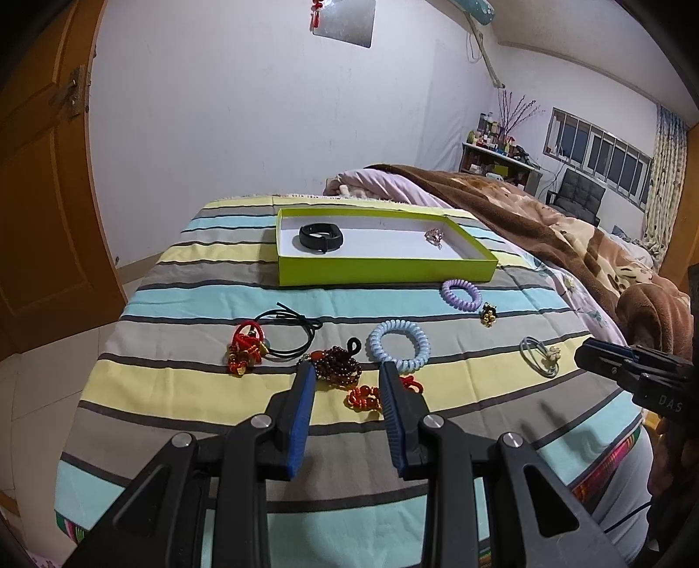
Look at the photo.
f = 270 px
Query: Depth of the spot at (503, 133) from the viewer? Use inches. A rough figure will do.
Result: 76 in.
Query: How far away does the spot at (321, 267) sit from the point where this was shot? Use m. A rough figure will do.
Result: 0.26 m.
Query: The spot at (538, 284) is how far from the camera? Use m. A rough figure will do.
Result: 0.34 m.
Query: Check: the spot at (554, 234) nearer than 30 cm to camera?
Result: No.
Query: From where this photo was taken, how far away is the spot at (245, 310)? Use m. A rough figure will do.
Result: 0.23 m.
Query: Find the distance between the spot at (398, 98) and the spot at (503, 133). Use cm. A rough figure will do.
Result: 138 cm.
